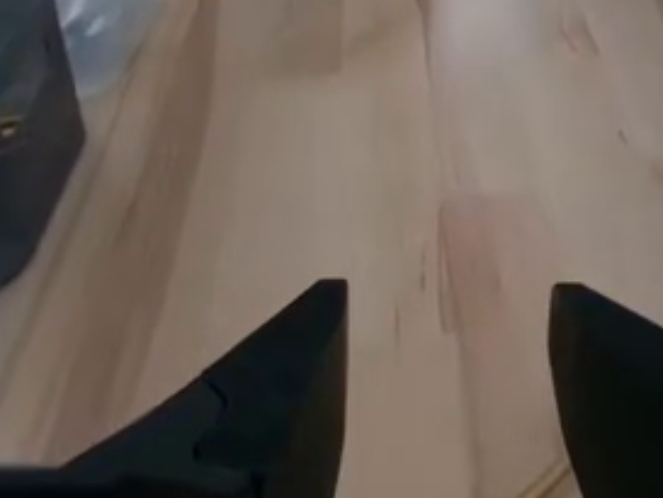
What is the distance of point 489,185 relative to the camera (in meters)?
0.342

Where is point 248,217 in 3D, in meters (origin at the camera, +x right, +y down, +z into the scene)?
(-0.035, -0.014, 0.346)

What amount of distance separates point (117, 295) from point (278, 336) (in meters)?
0.247

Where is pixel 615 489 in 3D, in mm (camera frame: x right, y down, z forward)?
(31, 26, 85)

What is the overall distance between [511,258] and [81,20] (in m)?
0.257

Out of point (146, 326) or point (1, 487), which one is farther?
point (146, 326)

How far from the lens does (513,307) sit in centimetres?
29.3

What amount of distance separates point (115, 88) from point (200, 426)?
0.392m

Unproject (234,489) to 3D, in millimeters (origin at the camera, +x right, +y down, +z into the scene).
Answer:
(-7, 17, 57)

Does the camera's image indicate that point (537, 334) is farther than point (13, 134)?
No

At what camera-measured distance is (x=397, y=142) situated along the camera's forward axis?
37.1cm

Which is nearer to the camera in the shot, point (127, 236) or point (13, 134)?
point (13, 134)

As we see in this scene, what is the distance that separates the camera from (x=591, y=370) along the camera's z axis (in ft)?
0.292

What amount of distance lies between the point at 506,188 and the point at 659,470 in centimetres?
27.4

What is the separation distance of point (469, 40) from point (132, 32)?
19.5 centimetres

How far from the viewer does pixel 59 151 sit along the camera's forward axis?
366 mm

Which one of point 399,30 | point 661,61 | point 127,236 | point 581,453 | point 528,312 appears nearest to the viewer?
point 581,453

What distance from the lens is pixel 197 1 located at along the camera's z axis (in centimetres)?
49.5

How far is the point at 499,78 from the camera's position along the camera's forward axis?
400mm

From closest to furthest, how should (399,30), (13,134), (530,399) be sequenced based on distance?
(530,399) → (13,134) → (399,30)

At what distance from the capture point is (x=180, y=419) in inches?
2.71

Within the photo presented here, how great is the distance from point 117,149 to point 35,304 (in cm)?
10.0

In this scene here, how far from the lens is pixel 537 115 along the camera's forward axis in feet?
1.229
